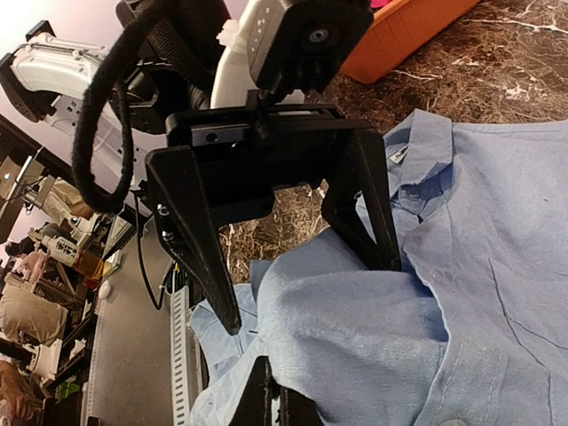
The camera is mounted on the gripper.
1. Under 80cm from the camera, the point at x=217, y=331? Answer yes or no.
yes
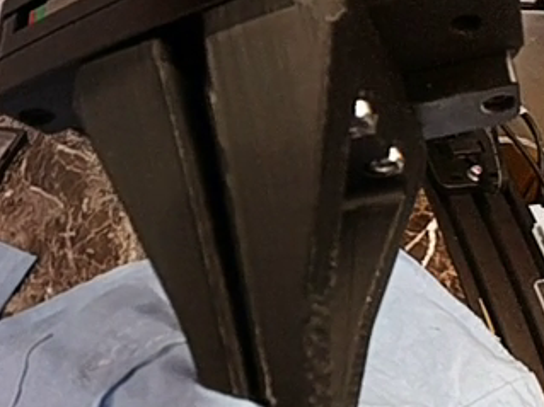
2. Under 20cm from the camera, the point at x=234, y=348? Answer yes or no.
yes
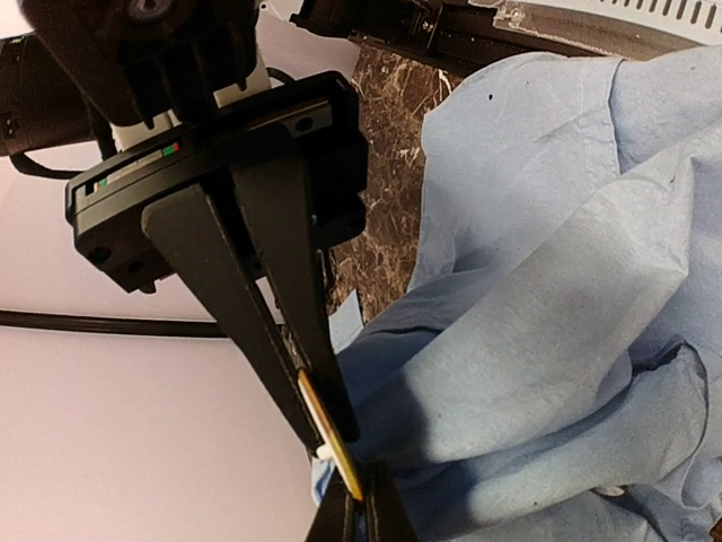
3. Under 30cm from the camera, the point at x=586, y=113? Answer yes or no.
yes
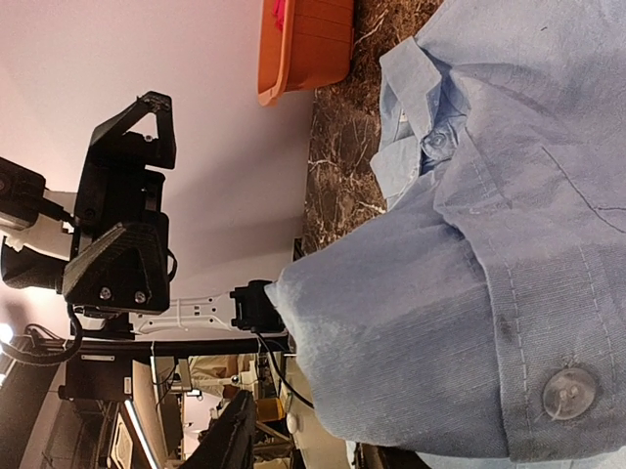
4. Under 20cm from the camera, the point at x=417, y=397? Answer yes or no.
yes
